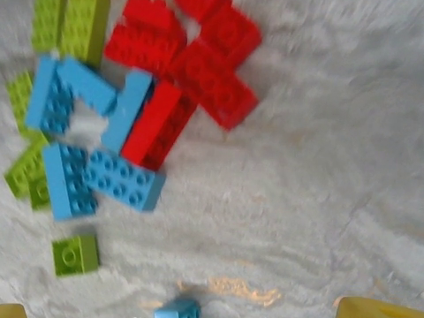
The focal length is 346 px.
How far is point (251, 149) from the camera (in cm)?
25.0
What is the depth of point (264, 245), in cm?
24.2
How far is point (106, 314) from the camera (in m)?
0.293
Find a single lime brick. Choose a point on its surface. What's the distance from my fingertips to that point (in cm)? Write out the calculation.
Where the fingertips would meet: at (182, 317), depth ≈ 9.3 cm
Single lime brick: at (75, 254), depth ≈ 28.4 cm
Ahead = object depth − fingertip depth = 28.4 − 9.3 = 19.1 cm
Right of the fingertips ≈ -8.5 cm
Down from the fingertips ≈ 2.1 cm
Total distance = √(ahead² + right² + down²) = √(19.1² + (-8.5)² + 2.1²) = 21.0 cm
